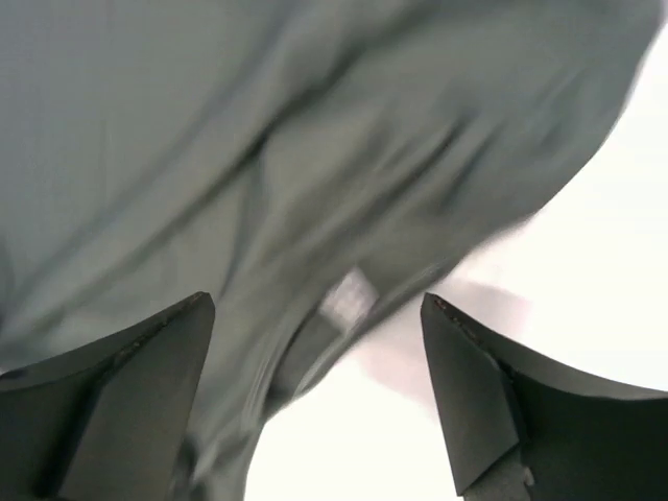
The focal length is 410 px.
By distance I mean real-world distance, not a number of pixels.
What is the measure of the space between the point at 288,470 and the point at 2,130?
32.3 centimetres

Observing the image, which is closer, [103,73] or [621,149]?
[621,149]

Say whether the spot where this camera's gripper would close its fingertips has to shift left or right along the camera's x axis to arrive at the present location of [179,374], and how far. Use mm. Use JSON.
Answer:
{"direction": "left", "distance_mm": 38}

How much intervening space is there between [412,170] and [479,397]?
0.436 ft

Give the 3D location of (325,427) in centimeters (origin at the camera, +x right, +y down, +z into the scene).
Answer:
(-0.6, 11.1, 26.6)

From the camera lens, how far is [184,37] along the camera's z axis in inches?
8.87

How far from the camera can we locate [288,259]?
23.9 centimetres

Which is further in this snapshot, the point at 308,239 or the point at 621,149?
the point at 308,239

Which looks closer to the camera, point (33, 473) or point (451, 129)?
point (33, 473)

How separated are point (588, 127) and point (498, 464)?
15.3 cm

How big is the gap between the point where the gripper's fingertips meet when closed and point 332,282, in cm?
8.4

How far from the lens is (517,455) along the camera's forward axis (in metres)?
0.073

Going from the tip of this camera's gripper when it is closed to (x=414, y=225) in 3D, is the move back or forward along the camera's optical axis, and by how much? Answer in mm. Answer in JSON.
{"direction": "forward", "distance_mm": 59}

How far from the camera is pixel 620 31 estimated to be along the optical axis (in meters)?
0.160

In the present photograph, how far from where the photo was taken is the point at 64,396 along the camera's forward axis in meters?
0.066

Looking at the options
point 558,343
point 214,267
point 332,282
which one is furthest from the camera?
point 214,267

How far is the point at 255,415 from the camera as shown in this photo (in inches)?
11.20

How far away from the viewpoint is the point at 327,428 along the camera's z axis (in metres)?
0.265

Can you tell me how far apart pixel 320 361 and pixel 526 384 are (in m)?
0.191

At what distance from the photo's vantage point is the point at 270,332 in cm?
25.9

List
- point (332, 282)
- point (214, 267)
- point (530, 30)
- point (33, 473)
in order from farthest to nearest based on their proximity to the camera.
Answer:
1. point (214, 267)
2. point (332, 282)
3. point (530, 30)
4. point (33, 473)

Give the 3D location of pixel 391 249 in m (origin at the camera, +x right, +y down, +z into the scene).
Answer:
(0.030, -0.004, 0.215)

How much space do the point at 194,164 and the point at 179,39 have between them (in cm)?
6.9

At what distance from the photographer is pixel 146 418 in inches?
3.78

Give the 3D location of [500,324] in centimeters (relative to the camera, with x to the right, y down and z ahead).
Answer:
(8.4, 3.4, 20.7)

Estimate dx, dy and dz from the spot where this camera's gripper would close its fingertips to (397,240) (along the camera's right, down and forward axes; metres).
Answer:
(0.039, -0.025, 0.064)

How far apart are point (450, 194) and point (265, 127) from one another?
104mm
